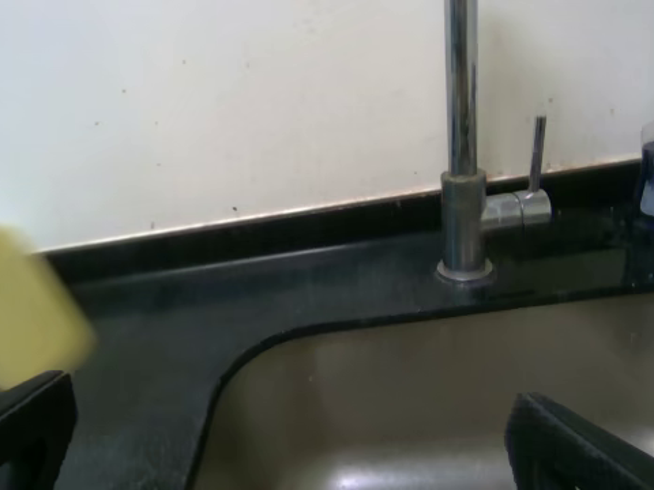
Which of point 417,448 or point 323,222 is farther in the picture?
point 323,222

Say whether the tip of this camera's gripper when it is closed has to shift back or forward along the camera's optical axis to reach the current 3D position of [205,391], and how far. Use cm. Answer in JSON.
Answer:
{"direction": "forward", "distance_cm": 24.3}

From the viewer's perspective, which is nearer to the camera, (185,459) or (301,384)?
(185,459)

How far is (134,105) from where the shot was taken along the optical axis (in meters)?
0.47

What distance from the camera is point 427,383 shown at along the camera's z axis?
418mm

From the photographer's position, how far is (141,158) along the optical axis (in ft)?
1.60

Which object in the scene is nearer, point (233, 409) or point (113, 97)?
point (233, 409)

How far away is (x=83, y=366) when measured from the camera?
1.272 ft

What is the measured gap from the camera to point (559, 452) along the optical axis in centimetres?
8.4

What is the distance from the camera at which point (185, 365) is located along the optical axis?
14.65 inches

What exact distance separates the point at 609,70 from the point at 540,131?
15.8 centimetres

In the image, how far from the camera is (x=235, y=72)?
1.495ft

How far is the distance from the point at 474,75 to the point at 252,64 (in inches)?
8.55

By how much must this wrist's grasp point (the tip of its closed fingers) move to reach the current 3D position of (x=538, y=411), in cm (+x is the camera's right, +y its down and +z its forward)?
(4.9, -0.3, -0.6)

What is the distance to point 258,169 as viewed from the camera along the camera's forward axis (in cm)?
49.9

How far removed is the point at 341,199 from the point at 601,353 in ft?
0.95

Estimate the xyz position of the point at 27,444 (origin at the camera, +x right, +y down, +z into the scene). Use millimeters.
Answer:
(-54, 36, 75)

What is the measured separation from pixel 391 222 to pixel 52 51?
0.41 m

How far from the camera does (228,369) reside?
0.36 m

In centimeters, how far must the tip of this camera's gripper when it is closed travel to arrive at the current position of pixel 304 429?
34.4

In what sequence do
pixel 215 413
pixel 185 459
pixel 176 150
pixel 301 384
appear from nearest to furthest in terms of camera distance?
pixel 185 459 < pixel 215 413 < pixel 301 384 < pixel 176 150

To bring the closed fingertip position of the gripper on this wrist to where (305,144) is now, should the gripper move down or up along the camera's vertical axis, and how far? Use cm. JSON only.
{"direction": "up", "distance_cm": 14.5}

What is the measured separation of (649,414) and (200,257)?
473 mm

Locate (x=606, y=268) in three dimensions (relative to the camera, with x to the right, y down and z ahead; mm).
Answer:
(246, 21, 413)

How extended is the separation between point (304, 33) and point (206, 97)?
120mm

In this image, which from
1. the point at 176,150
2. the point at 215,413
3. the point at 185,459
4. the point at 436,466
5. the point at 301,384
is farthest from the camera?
the point at 176,150

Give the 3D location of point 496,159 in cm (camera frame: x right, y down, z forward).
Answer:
(18.4, -9.3, 50.5)
